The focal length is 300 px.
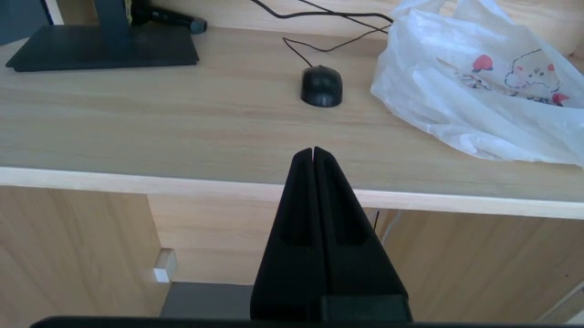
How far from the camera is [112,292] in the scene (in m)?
0.733

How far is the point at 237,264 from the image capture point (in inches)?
42.64

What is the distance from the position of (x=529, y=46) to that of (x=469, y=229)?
31.1 centimetres

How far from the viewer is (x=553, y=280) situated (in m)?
0.379

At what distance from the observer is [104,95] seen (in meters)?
0.347

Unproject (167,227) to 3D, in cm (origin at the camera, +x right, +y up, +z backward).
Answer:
(-40.7, -19.0, -96.8)

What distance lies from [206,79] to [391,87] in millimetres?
240

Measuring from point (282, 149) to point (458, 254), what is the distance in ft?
1.553

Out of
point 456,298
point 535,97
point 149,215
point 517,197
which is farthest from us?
point 149,215

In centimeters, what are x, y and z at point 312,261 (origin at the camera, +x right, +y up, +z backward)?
(0.5, -2.2, -7.0)

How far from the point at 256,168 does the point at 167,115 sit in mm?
135

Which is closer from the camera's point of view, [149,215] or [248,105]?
[248,105]

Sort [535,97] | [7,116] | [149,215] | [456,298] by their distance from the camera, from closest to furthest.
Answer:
[7,116] → [535,97] → [456,298] → [149,215]

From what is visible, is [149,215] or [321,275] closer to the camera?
[321,275]

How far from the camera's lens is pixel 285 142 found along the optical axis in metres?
0.289

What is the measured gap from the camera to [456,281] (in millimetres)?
567

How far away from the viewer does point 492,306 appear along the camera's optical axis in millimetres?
475

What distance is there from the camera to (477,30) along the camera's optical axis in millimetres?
448

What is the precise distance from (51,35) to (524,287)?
0.799 meters

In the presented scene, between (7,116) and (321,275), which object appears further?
(7,116)

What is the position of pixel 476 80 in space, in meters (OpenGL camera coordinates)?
(0.282, 0.136, -0.452)

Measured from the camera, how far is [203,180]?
0.236 metres

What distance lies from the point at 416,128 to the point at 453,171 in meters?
0.081
